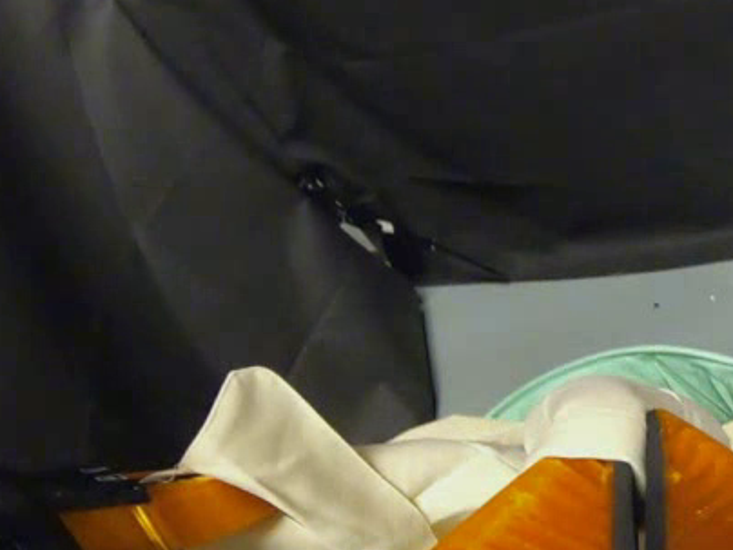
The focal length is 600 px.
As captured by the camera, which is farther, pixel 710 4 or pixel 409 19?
pixel 409 19

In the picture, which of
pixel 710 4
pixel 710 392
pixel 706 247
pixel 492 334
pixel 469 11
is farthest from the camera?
pixel 492 334

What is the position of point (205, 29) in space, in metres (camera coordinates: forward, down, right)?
(0.968, -0.462, -0.337)

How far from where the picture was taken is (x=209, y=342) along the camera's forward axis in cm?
104.4

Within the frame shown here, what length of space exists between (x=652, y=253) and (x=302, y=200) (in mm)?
723

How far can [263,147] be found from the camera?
111.8 cm

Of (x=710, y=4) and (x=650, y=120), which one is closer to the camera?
(x=710, y=4)

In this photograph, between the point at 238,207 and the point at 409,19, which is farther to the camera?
the point at 238,207

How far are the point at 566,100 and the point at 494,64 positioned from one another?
0.436ft

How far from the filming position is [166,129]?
0.99 meters

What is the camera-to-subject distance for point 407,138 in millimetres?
1035

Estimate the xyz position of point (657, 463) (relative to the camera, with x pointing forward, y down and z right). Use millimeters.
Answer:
(113, 51, 58)

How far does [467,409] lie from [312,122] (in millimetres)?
718

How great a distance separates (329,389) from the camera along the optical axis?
115.9cm

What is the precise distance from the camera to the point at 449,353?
4.335 feet

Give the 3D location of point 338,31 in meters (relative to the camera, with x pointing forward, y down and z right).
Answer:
(0.859, -0.420, -0.070)

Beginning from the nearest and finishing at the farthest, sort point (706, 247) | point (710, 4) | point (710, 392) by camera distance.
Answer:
point (710, 392) → point (710, 4) → point (706, 247)

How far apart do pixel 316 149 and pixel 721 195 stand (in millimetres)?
794

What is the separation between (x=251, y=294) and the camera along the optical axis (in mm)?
1101

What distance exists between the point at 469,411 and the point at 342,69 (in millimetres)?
796

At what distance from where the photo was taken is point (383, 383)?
1230 millimetres

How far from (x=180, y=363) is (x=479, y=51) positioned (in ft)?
2.57

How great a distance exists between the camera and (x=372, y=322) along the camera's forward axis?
1266 millimetres
